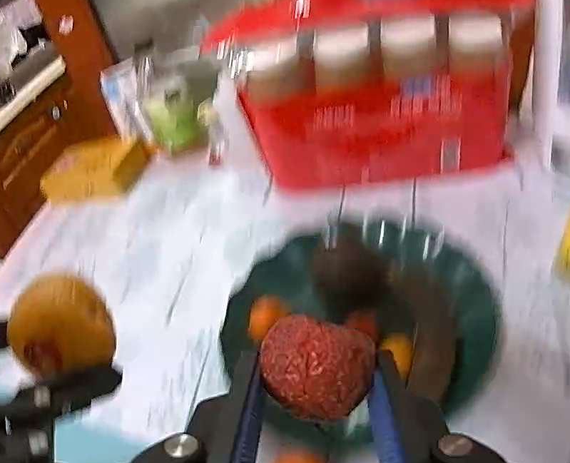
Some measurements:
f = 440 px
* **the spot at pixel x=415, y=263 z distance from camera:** 0.403 meters.
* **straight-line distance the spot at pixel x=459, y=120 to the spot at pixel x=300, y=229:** 0.203 meters.
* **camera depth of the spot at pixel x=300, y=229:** 0.452 meters.
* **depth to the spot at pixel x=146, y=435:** 0.355 meters.
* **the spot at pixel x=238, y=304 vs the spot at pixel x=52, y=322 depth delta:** 0.246 meters.
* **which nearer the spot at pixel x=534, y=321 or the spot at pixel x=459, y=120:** The spot at pixel x=534, y=321.
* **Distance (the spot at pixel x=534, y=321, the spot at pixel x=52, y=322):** 0.363 meters.
